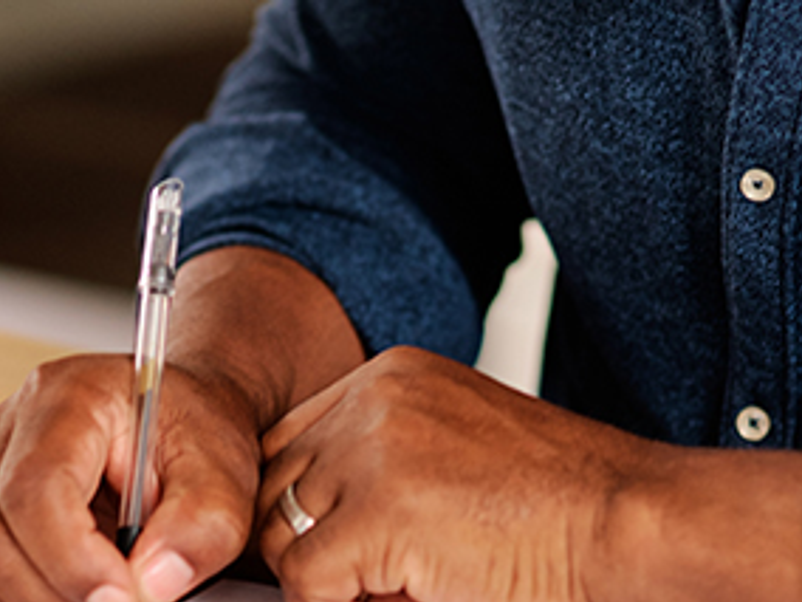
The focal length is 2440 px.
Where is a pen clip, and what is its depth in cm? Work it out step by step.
Pixel: (162, 238)
Edges: (153, 292), (168, 179)
Size in pixels = sqrt((168 - 153)^2 + (292 - 179)^2) = 114 px
Real size ≈ 3.1 cm
Distance = focal length * real size / size in pixels = 2440 * 3.1 / 114 = 66.4 cm
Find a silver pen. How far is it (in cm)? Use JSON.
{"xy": [148, 394], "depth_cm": 66.3}
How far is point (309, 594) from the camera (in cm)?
66.8
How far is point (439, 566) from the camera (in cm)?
66.4
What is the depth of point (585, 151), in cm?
81.8
